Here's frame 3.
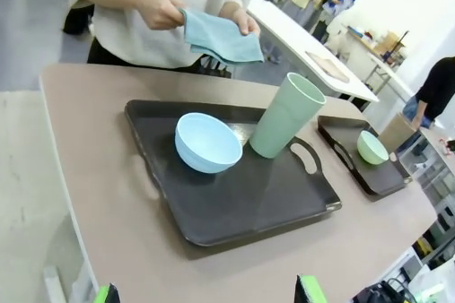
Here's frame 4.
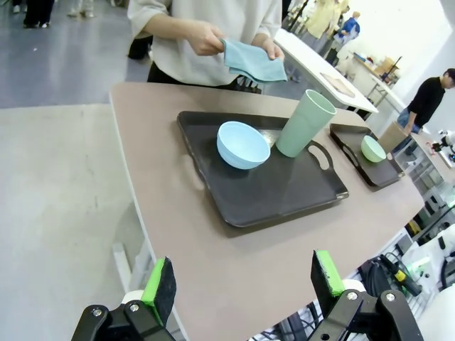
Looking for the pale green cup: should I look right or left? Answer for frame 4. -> right
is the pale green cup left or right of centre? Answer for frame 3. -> right
